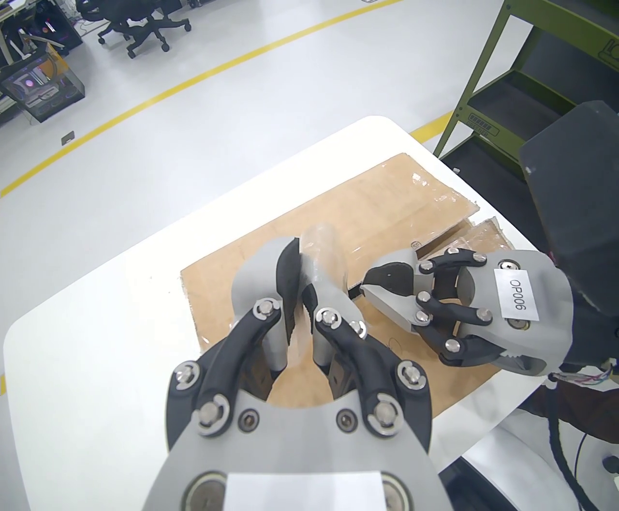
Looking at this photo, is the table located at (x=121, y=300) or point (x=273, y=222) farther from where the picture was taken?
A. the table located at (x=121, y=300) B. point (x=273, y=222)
A. the table located at (x=121, y=300)

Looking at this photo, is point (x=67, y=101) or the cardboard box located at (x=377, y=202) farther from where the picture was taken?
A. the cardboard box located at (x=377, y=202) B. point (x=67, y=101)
B. point (x=67, y=101)

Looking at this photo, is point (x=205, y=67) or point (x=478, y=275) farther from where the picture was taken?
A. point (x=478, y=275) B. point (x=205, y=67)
B. point (x=205, y=67)

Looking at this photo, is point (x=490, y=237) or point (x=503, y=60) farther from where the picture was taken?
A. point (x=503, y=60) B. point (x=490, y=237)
A. point (x=503, y=60)

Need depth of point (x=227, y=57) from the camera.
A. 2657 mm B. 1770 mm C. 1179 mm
B. 1770 mm

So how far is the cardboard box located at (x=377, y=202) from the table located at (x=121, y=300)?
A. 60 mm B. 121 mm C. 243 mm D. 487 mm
D. 487 mm

